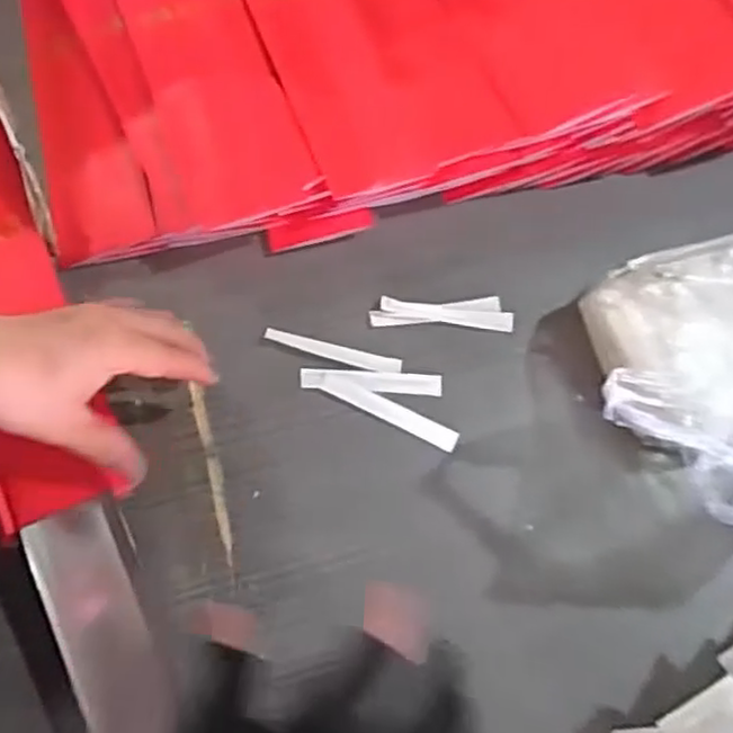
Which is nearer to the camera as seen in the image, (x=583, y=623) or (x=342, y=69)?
(x=583, y=623)

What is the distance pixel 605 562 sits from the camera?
0.500 m

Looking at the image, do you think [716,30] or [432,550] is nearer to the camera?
[432,550]

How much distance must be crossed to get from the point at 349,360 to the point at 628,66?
0.287 meters

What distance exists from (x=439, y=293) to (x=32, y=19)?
0.399 meters

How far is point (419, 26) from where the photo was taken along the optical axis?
1.797 ft

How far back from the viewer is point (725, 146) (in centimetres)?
59.4

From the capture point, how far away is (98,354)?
15.13 inches

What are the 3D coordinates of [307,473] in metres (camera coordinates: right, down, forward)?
(-0.039, 0.065, 0.486)

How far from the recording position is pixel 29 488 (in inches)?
16.65

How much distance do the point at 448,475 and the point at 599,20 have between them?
34.9 cm

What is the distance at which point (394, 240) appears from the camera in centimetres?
54.6

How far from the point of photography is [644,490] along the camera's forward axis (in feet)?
1.692

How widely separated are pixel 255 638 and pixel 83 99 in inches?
15.49

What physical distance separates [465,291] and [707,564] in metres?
0.216

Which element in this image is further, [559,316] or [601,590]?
[559,316]

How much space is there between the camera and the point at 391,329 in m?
0.520

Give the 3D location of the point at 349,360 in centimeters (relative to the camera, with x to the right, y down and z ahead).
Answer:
(-1.3, -0.5, 51.0)

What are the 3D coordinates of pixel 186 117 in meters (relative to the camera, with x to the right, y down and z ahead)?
(-0.130, -0.179, 0.509)

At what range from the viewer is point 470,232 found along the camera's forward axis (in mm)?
556

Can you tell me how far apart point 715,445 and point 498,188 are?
239mm
